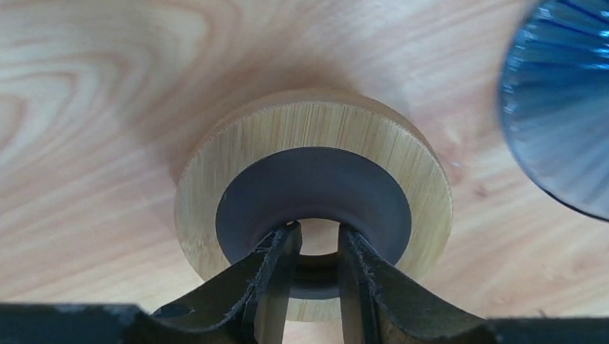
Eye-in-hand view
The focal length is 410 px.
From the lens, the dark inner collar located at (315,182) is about 5.3 in away.
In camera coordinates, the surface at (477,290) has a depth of 9.9 in.
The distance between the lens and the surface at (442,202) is 5.6 in.
